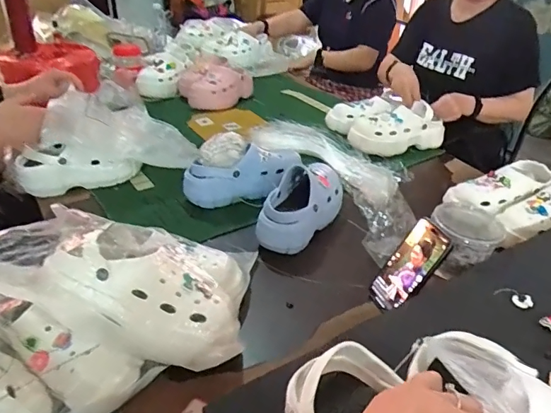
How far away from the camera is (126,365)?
1.903ft

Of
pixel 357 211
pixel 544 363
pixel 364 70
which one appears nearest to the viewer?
pixel 544 363

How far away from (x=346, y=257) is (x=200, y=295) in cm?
31.7

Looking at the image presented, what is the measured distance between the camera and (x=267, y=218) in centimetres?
84.6

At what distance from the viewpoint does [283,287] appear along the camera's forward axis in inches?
30.23

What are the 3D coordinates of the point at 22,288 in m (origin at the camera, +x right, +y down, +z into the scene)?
(-0.312, 0.102, 0.581)

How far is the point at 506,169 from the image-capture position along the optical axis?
3.209 feet

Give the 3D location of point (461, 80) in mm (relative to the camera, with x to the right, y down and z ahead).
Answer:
(544, -369, 1309)

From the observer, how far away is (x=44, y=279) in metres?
0.59

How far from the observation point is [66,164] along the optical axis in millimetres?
907

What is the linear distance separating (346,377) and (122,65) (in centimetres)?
130.1

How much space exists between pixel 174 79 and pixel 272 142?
452 mm

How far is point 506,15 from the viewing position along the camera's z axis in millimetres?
1230

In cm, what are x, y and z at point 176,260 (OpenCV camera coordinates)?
(-13.9, 7.6, 65.1)

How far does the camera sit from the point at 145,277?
59.9 centimetres

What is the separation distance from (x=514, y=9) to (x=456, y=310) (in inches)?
39.47

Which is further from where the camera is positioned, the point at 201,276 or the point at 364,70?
the point at 364,70

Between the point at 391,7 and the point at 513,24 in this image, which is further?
the point at 391,7

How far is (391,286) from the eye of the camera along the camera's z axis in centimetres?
73.2

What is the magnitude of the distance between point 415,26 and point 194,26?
916 mm

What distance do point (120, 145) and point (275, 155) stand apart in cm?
33.4

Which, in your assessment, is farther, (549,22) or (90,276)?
(549,22)

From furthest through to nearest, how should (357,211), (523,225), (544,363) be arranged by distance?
(357,211)
(523,225)
(544,363)
